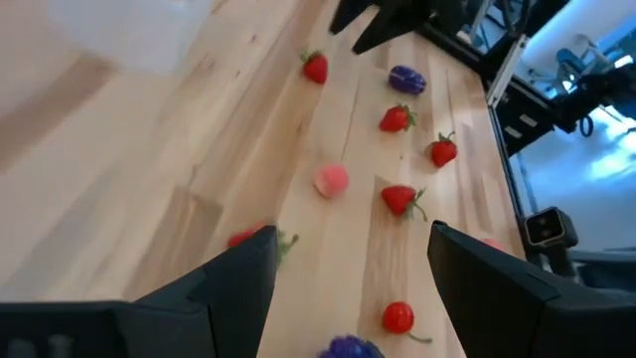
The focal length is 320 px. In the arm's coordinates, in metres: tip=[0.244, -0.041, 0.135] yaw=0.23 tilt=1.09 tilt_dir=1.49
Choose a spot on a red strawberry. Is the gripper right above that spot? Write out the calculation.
Red strawberry: pixel (400, 197)
Where the gripper would land: (224, 330)
Gap right in the picture ≈ 0.147 m
Gap up in the picture ≈ 0.137 m
Picture right, in the arm's axes = (cos(yaw), sin(yaw)) = (cos(0.23), sin(0.23)) = (0.974, 0.228)
Picture up, in the arm's axes = (-sin(yaw), cos(yaw)) = (-0.228, 0.974)
Move = gap right × picture right + gap up × picture up = 0.147 × (0.974, 0.228) + 0.137 × (-0.228, 0.974) = (0.112, 0.167) m
Goal = tip + move = (0.244, -0.041) + (0.112, 0.167) = (0.356, 0.126) m
Length of the move = √(0.112² + 0.167²) = 0.201 m
Lined up (within 0.02 m)? 0.201 ≥ 0.02, so no
